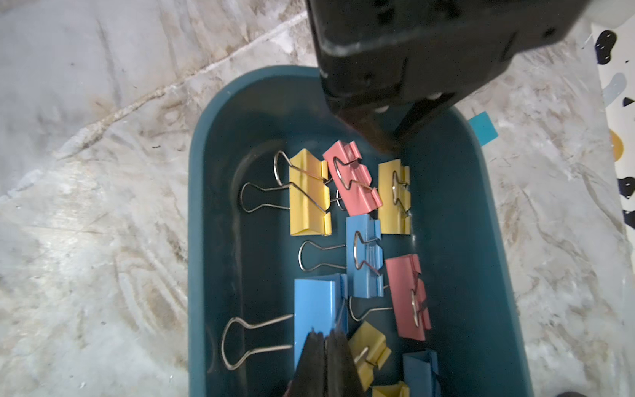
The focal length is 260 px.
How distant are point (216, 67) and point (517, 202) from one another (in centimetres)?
29.5

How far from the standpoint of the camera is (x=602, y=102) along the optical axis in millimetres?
331

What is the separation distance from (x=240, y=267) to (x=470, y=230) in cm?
14.8

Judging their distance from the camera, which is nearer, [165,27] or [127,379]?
[127,379]

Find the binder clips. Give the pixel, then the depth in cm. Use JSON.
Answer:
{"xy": [364, 256], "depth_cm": 17.0}

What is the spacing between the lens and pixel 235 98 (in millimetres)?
121

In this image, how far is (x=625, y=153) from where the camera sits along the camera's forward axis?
0.329 metres

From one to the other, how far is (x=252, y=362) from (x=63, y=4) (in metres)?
0.239

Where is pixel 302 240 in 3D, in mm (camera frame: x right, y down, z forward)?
(-10, 27, 178)

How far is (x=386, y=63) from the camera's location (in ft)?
0.208

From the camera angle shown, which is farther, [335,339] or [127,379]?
[127,379]

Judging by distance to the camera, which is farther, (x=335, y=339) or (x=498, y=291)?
(x=498, y=291)

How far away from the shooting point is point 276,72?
127mm

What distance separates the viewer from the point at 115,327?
14.4 centimetres

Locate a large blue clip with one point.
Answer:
(317, 304)

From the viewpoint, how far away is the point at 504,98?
273mm

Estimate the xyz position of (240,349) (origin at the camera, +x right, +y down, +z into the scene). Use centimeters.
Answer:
(-4.5, 8.3, 15.3)

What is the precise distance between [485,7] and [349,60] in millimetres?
34

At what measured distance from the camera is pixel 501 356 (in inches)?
5.66
